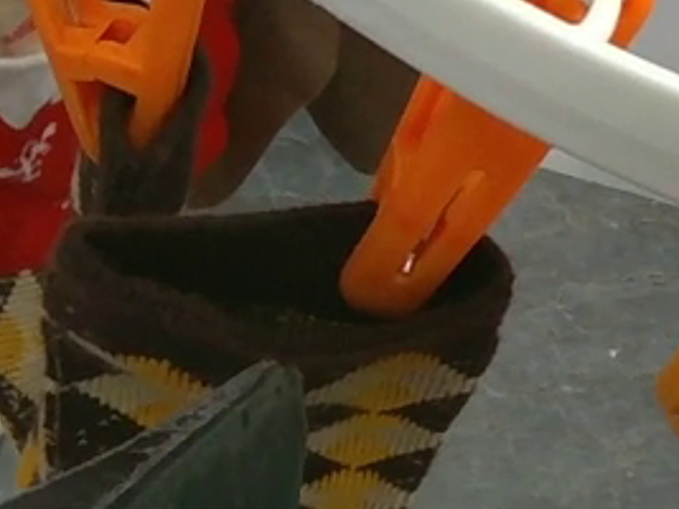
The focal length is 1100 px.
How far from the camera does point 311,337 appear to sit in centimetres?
19.3

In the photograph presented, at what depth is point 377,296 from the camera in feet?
0.63

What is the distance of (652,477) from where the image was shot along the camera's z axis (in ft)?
1.87

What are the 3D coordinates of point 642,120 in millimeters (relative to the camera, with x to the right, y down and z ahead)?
(33, -15, 117)

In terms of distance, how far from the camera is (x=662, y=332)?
628mm

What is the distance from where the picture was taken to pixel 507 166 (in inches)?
6.15

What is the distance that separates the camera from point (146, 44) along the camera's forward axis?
0.19 metres

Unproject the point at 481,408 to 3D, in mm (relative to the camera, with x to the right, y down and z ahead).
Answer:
(74, 80, 571)

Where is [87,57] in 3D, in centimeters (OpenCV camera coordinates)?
(-4.0, -3.3, 19.7)

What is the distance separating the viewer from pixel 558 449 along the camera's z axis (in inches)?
22.36

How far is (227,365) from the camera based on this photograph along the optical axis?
0.633ft

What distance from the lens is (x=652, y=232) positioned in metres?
0.67
